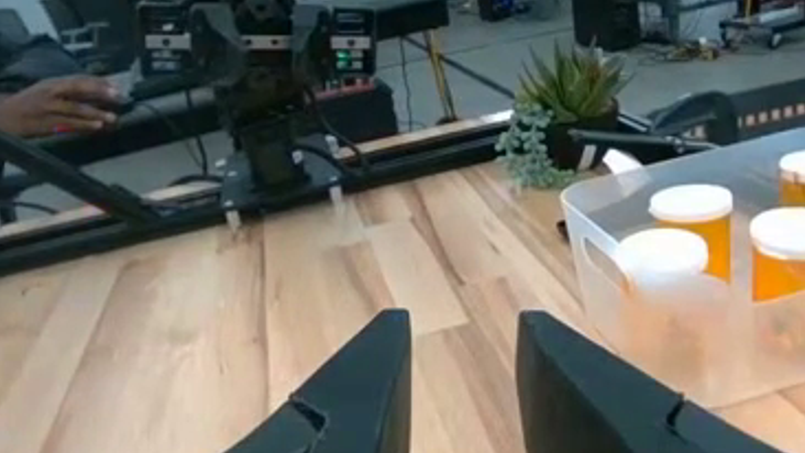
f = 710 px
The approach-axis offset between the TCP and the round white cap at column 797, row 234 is 234 mm.
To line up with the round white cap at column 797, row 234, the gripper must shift right.
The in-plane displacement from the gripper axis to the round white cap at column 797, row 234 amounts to 185 mm to the right and 77 mm down.
